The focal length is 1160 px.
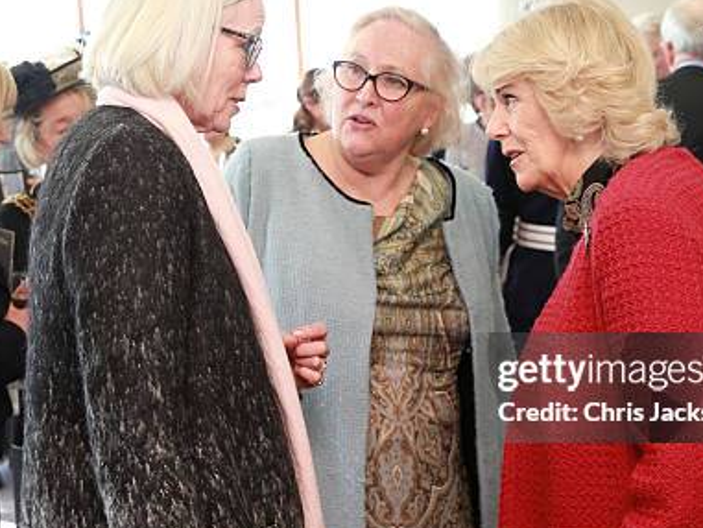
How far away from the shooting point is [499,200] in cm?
355

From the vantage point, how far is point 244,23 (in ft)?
4.75

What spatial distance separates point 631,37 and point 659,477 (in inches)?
23.6

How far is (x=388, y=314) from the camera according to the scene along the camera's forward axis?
201 cm

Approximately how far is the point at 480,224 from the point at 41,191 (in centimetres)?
104

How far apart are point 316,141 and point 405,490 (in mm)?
658

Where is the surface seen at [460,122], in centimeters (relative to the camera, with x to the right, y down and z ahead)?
(21, -27, 221)

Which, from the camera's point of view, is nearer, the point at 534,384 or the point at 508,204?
the point at 534,384

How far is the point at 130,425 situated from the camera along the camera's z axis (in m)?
1.20

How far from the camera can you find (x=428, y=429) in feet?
6.60

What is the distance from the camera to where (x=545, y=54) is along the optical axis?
5.07 feet

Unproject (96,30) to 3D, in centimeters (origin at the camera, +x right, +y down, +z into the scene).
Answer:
(-31, -29, 142)

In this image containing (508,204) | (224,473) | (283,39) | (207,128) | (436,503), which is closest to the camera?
(224,473)

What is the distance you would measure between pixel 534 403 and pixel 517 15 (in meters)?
0.55

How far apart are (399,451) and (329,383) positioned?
6.8 inches

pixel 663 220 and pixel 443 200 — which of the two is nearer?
pixel 663 220

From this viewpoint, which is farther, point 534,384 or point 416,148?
point 416,148

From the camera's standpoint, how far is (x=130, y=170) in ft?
4.08

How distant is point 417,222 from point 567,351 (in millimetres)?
646

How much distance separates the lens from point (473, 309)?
2058 mm

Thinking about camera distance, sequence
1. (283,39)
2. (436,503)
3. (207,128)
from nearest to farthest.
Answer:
(207,128) < (436,503) < (283,39)

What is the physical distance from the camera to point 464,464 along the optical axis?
2.06 metres

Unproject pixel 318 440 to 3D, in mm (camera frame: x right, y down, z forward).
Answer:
(-56, 299, 1965)
